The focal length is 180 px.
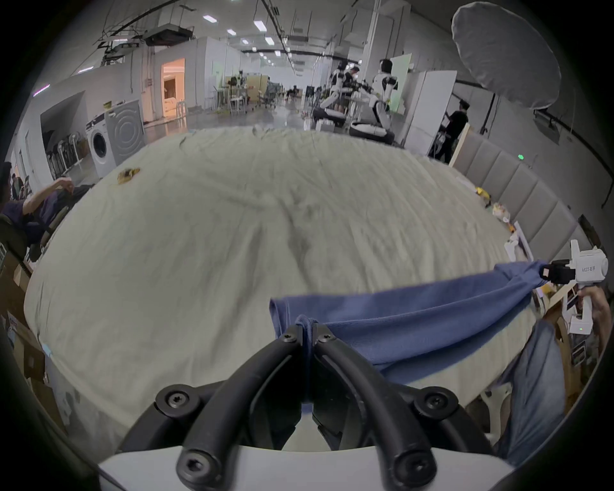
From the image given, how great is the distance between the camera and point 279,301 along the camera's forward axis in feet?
0.667

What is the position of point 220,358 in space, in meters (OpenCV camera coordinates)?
(-0.089, 0.115, 0.151)

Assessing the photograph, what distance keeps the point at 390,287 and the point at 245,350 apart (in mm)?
207

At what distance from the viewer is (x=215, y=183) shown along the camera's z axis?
1.203ft

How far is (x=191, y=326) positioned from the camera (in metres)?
0.166

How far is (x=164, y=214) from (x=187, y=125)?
15.452ft

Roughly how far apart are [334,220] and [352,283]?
5.19 inches

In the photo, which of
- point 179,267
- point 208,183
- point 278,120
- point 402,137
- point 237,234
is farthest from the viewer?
point 278,120

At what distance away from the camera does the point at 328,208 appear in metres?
0.348

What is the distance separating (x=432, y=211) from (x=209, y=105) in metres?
6.886

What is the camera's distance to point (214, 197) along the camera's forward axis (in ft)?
1.075

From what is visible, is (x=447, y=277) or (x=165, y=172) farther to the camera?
(x=165, y=172)

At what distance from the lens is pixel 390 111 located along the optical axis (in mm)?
2729

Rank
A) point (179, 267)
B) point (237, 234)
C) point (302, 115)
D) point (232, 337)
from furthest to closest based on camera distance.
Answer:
point (302, 115)
point (237, 234)
point (179, 267)
point (232, 337)

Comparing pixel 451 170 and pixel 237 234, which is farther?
pixel 451 170

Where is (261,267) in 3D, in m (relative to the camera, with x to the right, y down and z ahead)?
(-0.061, 0.028, 0.236)

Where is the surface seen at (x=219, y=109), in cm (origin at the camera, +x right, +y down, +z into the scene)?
(-263.0, -412.7, 404.6)

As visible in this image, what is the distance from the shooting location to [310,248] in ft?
0.891

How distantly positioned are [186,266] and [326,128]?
3418 mm

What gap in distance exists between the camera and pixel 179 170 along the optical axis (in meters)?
0.401

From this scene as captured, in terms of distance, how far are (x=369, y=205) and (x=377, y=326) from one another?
0.983 ft

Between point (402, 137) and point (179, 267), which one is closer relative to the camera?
point (179, 267)

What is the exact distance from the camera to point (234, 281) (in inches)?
8.47
